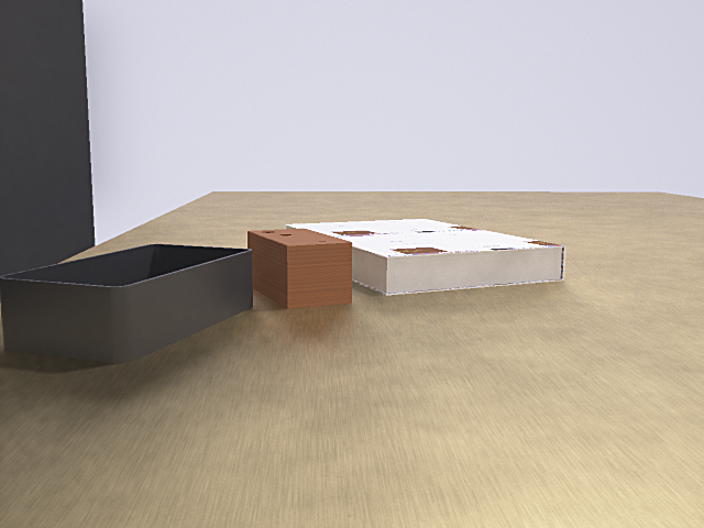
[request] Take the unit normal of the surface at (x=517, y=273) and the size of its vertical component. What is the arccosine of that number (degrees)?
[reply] 90°.
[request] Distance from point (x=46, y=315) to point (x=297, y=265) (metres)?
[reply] 0.169 metres.
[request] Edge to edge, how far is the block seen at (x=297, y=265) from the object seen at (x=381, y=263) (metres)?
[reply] 0.034 metres.
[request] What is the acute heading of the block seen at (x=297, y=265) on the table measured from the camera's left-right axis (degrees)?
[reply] 65°.
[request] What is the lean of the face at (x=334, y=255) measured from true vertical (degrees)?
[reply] 0°.
